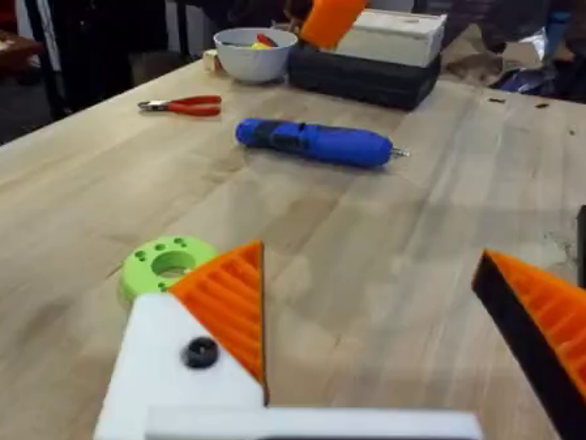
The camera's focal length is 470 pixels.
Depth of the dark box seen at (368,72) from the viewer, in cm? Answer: 77.6cm from the camera.
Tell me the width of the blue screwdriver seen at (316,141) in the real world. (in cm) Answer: Close to 4.6cm.
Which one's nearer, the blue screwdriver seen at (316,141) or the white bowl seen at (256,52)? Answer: That would be the blue screwdriver.
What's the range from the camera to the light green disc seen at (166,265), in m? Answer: 0.436m, roughly.
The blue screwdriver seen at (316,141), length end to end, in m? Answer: I'd say 0.227m.
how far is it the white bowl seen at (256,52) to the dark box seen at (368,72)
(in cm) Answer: About 19.0cm apart.
